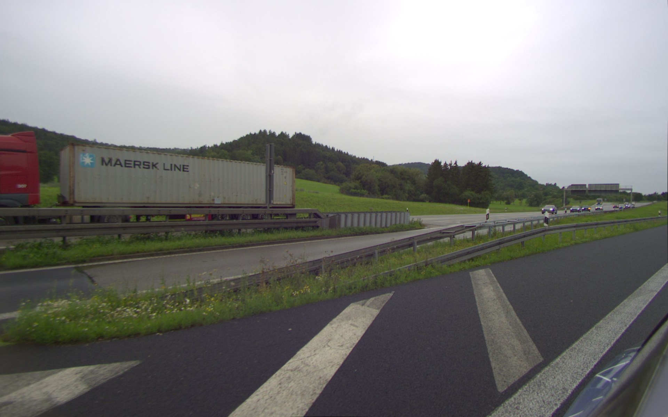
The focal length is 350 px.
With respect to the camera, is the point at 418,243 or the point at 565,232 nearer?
the point at 418,243

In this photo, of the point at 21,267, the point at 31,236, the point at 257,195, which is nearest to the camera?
the point at 21,267

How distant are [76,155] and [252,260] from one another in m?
12.6

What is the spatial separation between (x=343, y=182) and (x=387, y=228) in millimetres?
54365

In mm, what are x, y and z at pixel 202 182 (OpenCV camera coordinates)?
(-6795, -1141, 18471)

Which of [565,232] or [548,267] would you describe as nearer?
[548,267]

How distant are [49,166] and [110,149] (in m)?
2.31

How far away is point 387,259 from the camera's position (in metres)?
8.51

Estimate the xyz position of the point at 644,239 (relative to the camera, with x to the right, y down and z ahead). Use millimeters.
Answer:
(14552, 1549, 15961)

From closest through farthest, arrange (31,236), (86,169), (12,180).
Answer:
(31,236) → (12,180) → (86,169)

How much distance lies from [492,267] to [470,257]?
1248 millimetres

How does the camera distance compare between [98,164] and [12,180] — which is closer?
[12,180]

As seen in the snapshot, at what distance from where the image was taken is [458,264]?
853 cm

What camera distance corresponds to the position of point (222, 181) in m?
19.3

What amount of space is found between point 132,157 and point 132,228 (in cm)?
738

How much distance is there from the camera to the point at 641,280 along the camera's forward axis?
23.0ft

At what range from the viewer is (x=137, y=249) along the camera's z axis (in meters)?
9.63

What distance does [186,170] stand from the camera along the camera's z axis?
17837 mm

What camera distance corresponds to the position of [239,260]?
8922 millimetres

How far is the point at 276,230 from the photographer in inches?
540

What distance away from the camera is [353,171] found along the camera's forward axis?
3144 inches

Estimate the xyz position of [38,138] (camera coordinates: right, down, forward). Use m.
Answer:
(-11.54, -2.53, 13.71)

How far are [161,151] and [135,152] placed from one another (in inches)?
44.9
